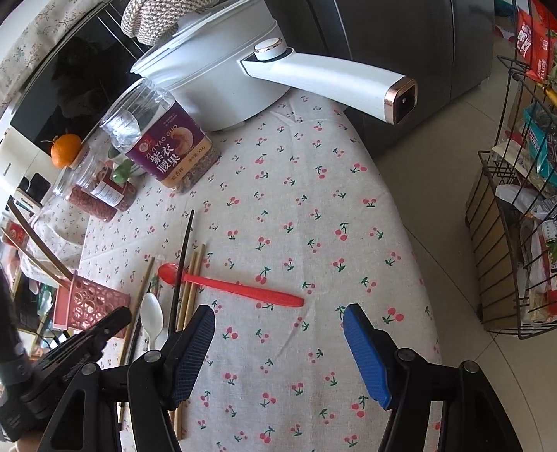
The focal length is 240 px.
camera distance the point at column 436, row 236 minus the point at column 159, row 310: 8 inches
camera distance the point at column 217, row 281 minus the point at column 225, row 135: -5 inches
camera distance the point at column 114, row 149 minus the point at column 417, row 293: 8 inches
